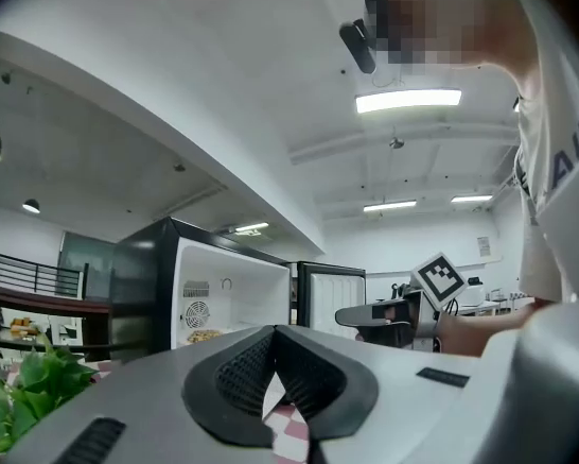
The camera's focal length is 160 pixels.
Q1. Depth of the spot at pixel (x=175, y=276) from the viewer (centimetres)? No need to be exact. Digits only.
A1. 16

Q2. Would you say the spot at pixel (x=262, y=108) lies more than 300 centimeters from where the camera is? Return a boolean.
A2. False

Q3. How far back from the lens is the spot at pixel (x=360, y=182) (centimetres)? No need to be exact. Digits only.
A3. 365

Q4. Check: the spot at pixel (x=355, y=169) nearer than 690 centimeters to camera? Return a boolean.
A4. True

Q5. Depth to the spot at pixel (x=204, y=185), please. (Unit: centimetres) No need to be exact. Digits only.
A5. 309

Q6. Camera distance of the spot at pixel (x=221, y=107) (centimetres)? No need to be exact. Digits only.
A6. 136

Q7. What's the distance to the spot at pixel (x=217, y=147) from the camera position (centimetres)? No need to be exact. Digits only.
A7. 128

